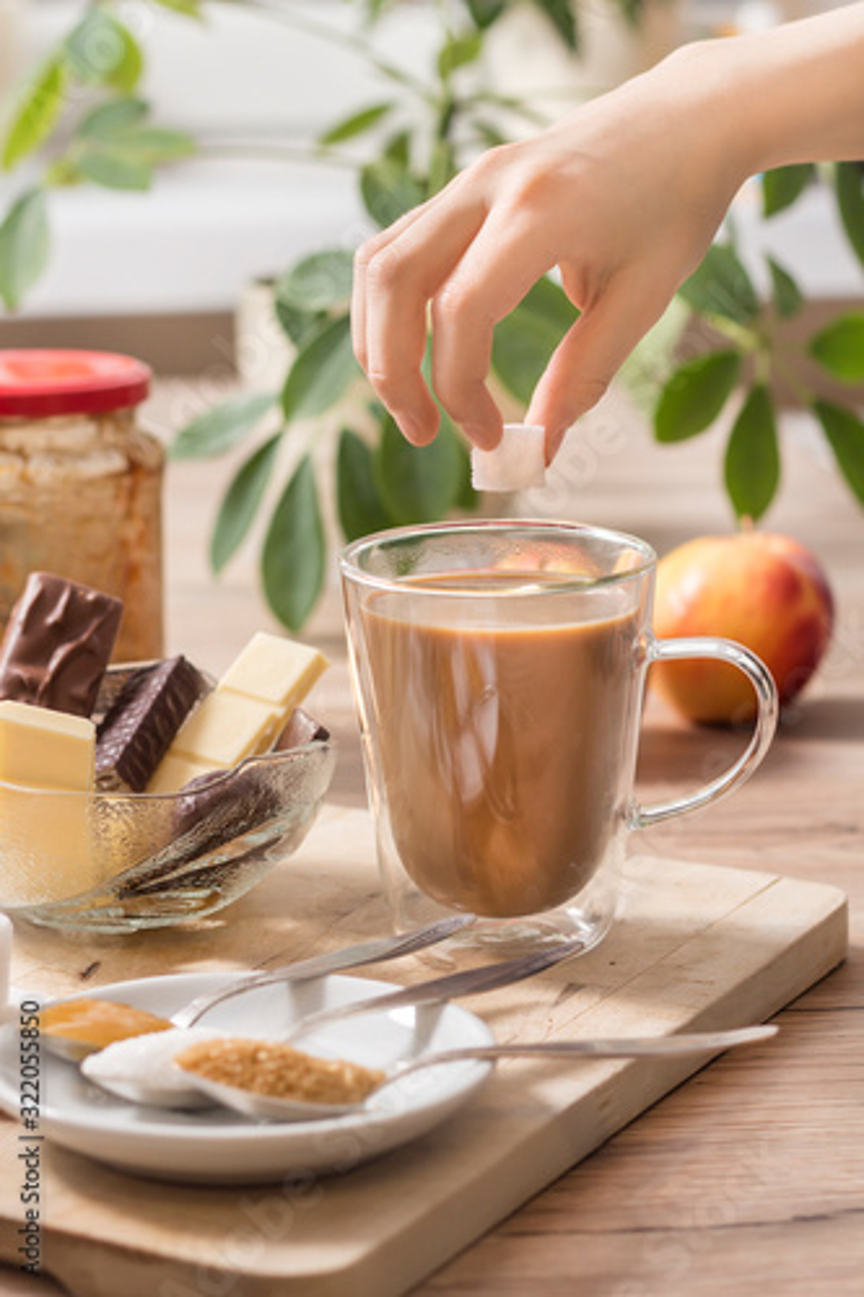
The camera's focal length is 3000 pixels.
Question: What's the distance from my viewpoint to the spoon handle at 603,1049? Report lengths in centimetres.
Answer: 72.9 centimetres.

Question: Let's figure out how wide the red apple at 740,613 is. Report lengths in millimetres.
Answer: 68 millimetres.

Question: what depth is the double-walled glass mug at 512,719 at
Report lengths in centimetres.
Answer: 80.0 centimetres.

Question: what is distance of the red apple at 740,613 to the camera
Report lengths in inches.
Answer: 42.5 inches.

